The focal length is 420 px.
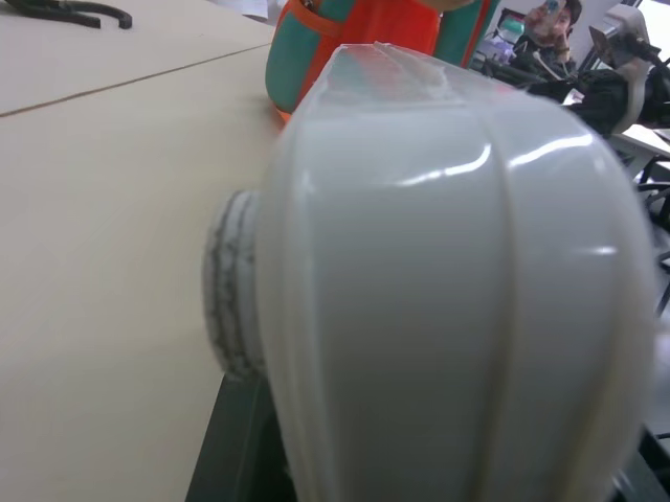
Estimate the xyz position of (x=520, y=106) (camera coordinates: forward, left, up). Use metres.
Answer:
(0.082, -0.037, 0.029)

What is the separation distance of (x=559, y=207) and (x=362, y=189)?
0.03 meters

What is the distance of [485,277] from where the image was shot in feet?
0.20

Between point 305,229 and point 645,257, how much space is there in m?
0.05

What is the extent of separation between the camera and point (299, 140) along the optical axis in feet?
0.23

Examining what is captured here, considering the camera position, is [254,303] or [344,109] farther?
[344,109]

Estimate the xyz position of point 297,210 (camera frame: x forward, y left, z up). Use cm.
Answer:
(6.2, 0.5, 0.6)

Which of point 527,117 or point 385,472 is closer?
point 385,472

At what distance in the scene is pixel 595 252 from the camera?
6.2cm

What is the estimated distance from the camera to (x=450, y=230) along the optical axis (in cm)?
6.3

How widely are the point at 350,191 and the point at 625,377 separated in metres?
0.05

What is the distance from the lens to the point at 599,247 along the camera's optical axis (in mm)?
63

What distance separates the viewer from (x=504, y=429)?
0.06 metres

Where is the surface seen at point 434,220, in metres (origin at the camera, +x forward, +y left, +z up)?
(0.063, -0.015, 0.005)

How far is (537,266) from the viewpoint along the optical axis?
0.201 feet

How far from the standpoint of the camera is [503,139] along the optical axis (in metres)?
0.07

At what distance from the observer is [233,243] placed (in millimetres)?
59

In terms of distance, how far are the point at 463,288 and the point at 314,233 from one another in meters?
0.02
